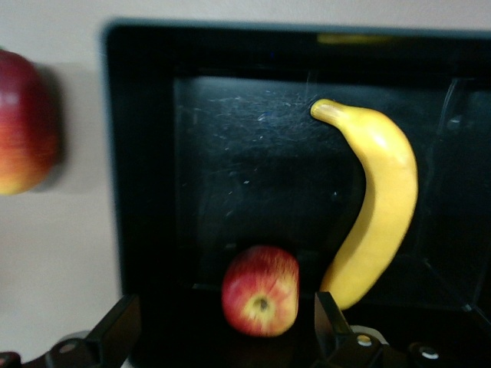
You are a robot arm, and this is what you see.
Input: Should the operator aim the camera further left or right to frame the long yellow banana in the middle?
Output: right
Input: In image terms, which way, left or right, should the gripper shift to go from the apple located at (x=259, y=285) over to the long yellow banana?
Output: right
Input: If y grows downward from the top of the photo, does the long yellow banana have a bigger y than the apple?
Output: no
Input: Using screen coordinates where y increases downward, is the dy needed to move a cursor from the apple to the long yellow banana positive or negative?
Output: negative
